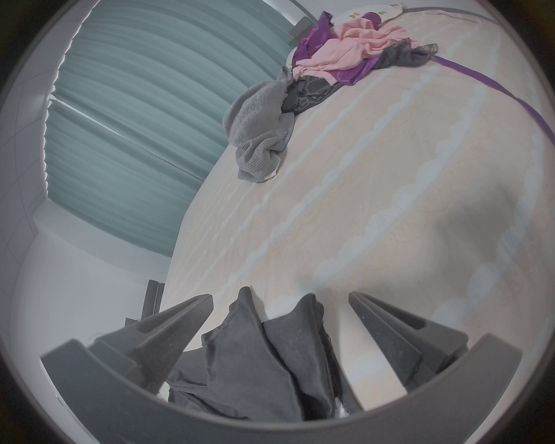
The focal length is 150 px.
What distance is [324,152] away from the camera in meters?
0.177

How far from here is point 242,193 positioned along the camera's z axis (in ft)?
1.056

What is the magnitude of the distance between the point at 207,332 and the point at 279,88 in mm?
476

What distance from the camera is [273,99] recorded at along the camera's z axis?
248 mm

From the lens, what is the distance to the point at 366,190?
11.7 centimetres

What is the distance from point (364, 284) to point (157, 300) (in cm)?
256.1

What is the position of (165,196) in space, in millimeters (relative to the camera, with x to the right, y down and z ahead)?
(-1320, -302, 1513)

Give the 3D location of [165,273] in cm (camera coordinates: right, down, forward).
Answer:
(-180.7, 82.8, 200.0)

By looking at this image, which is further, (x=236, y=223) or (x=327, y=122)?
(x=236, y=223)

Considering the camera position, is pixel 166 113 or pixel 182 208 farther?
pixel 182 208

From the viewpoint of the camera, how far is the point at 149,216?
1.617 metres

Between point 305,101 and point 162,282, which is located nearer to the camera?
point 305,101

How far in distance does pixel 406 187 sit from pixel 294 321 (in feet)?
0.448

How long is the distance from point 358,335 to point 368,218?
87 millimetres

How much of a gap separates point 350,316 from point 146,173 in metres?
1.970

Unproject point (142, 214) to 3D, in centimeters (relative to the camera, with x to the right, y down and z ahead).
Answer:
(-177.4, -9.2, 156.2)

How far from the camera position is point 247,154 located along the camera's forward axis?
223mm

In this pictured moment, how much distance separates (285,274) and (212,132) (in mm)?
1512

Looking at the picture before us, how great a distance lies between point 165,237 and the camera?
192.5cm

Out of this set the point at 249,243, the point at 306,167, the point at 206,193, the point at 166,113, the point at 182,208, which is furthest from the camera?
the point at 182,208

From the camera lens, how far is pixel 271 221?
0.202m

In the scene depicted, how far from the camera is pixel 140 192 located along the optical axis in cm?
137.5

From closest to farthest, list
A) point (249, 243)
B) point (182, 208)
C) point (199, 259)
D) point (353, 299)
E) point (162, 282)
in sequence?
point (353, 299) → point (249, 243) → point (199, 259) → point (182, 208) → point (162, 282)
